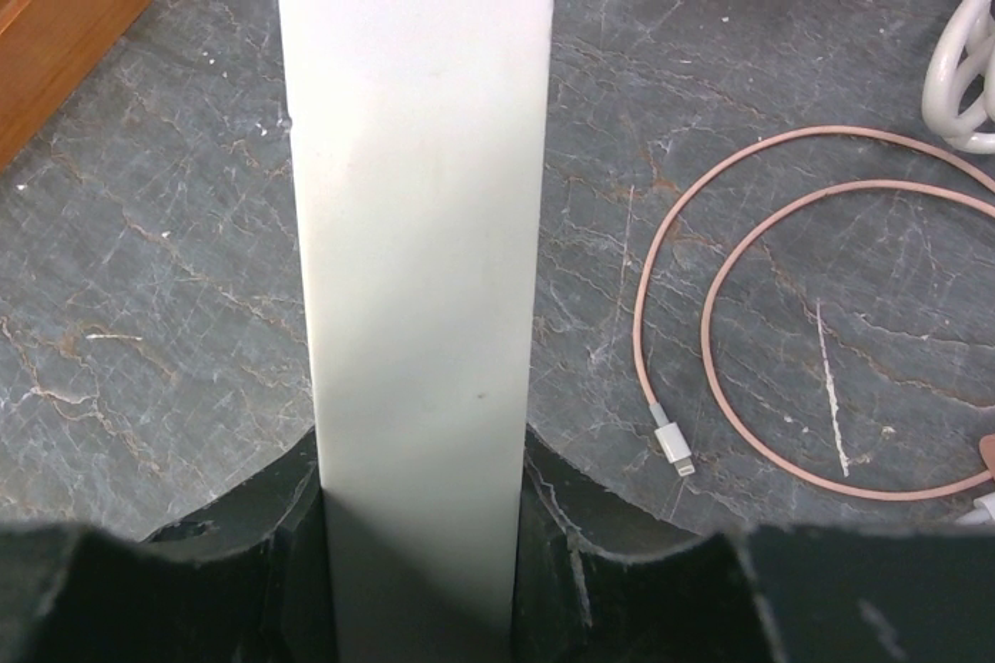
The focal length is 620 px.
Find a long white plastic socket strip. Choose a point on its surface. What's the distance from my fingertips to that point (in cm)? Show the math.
Where the fingertips would meet: at (423, 413), depth ≈ 15.0 cm
Long white plastic socket strip: at (418, 72), depth ≈ 7.2 cm
Ahead = object depth - fingertip depth = 7.2 - 15.0 = -7.8 cm
Right of the fingertips ≈ 0.0 cm
Down from the fingertips ≈ -4.9 cm
Total distance = √(ahead² + right² + down²) = √((-7.8)² + 0.0² + (-4.9)²) = 9.2 cm
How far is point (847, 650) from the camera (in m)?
0.030
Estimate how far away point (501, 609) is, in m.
0.103
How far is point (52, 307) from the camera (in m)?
0.327
